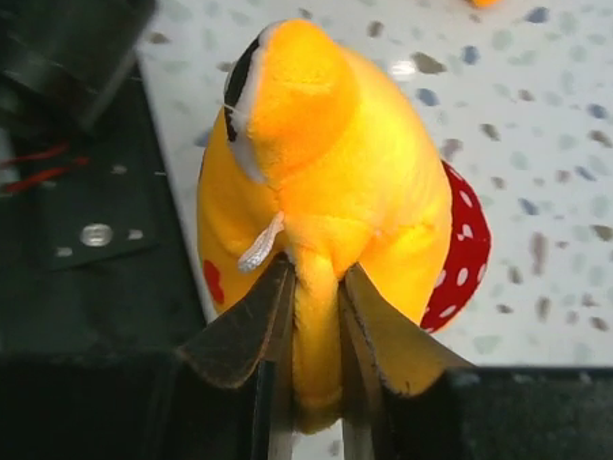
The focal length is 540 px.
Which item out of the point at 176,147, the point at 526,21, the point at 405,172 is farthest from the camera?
the point at 526,21

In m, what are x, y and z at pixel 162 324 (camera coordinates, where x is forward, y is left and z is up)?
(0.320, 0.084, -0.055)

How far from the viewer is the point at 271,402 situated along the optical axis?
7.2 centimetres

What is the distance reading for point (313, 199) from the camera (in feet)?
0.414

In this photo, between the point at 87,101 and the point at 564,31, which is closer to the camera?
the point at 87,101

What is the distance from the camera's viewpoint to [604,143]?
404 mm

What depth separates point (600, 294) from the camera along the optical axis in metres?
0.387

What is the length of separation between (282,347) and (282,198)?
0.149 feet

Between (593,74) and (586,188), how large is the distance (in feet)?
0.310

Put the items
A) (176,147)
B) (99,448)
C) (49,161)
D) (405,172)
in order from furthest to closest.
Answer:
(176,147) > (49,161) > (405,172) > (99,448)

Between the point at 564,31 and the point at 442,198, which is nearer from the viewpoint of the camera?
the point at 442,198

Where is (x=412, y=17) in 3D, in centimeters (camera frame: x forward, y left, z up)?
(38.1, -7.8, 15.6)

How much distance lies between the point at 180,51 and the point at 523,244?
0.891 feet

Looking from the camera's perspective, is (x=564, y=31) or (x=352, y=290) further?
(x=564, y=31)

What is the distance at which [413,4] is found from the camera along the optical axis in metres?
0.383

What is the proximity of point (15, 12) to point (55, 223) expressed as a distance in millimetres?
143

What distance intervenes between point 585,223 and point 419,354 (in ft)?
1.203

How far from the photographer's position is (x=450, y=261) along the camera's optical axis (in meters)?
0.212

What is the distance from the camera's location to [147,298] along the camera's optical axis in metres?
0.319

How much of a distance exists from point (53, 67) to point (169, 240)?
0.480ft

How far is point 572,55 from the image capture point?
0.407 metres

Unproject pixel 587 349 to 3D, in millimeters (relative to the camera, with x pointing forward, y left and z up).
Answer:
(380, -202, -85)

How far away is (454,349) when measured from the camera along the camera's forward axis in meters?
0.359
